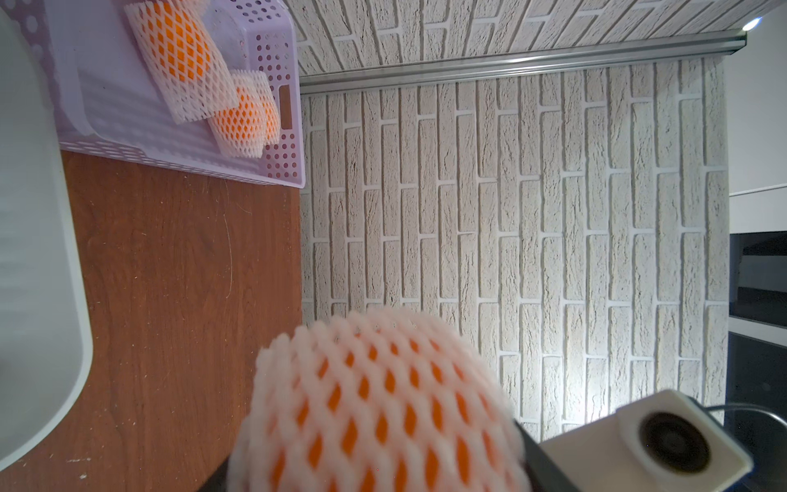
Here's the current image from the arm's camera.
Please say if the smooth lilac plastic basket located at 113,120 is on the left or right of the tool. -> left
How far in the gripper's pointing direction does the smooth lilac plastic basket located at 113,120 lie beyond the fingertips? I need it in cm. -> ~21.7 cm
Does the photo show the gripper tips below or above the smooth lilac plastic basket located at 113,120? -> below
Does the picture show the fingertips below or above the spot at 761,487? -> above
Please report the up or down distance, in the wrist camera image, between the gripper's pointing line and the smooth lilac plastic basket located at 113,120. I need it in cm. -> up by 7.6 cm
